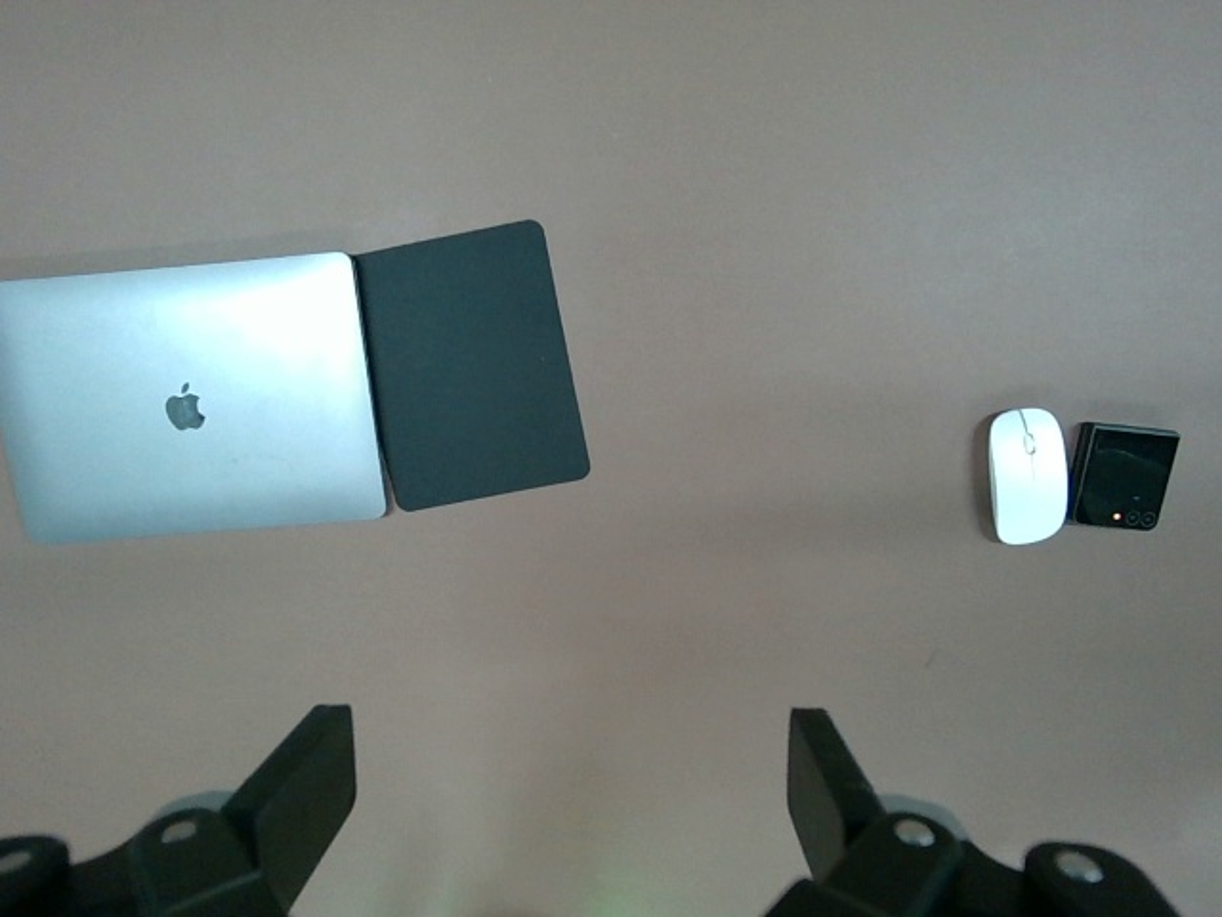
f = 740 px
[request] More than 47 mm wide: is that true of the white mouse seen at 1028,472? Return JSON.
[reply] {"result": true}
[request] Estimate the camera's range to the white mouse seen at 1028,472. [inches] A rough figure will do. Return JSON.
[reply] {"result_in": 23}
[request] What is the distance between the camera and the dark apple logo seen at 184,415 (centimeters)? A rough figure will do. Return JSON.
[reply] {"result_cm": 59}
